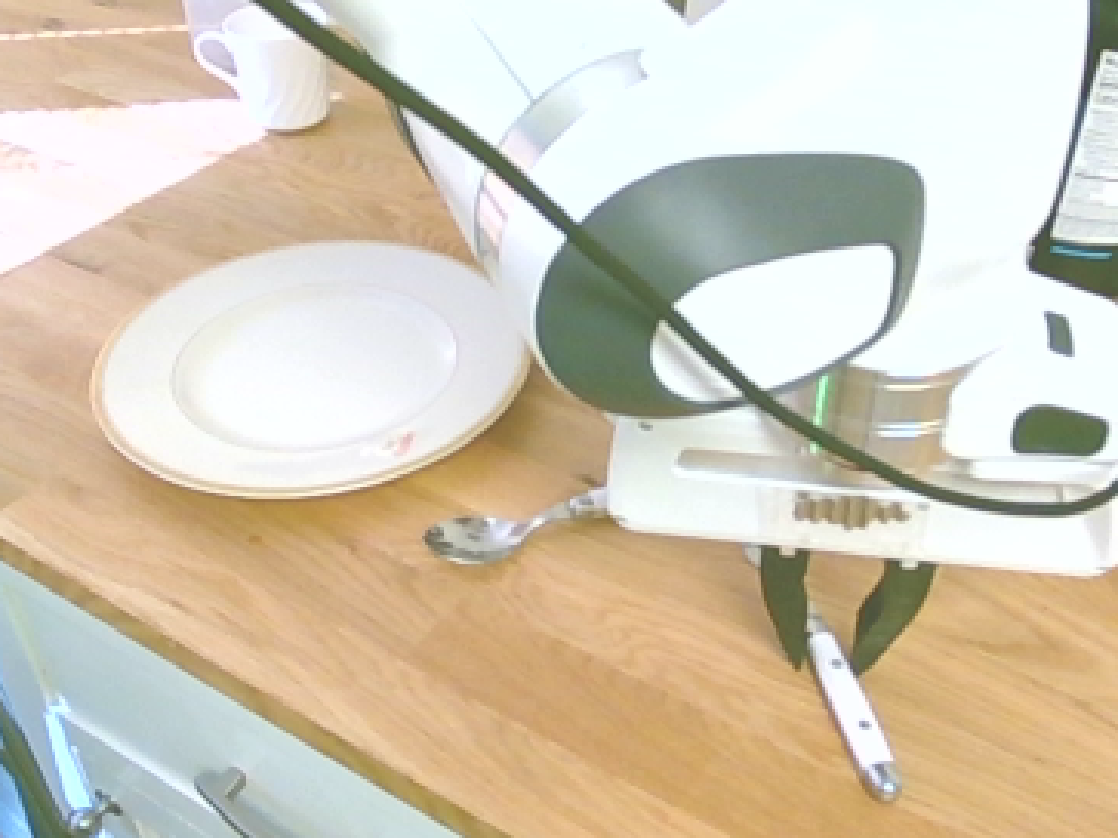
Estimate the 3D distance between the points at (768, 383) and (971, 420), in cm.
9.7
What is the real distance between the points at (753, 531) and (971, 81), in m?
0.22
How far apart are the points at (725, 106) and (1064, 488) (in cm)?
21.8
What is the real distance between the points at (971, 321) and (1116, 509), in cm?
11.0
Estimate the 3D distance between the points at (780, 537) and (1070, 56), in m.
0.22
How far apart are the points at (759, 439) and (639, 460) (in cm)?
4.8
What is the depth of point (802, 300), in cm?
31.1
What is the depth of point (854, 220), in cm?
30.3
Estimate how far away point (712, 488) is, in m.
0.47
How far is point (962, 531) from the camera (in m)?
0.46
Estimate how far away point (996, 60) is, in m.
0.30
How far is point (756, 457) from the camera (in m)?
0.45
